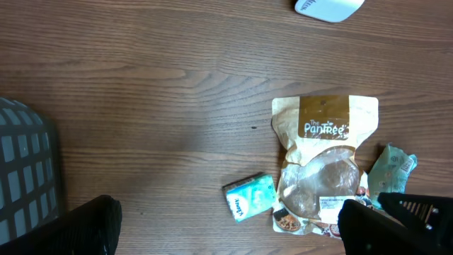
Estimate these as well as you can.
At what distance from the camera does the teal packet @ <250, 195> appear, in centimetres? 34.7 centimetres
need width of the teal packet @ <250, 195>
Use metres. 0.075 metres
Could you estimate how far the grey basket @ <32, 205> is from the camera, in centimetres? 23.3 centimetres
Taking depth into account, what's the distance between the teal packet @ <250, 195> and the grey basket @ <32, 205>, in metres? 0.262 metres
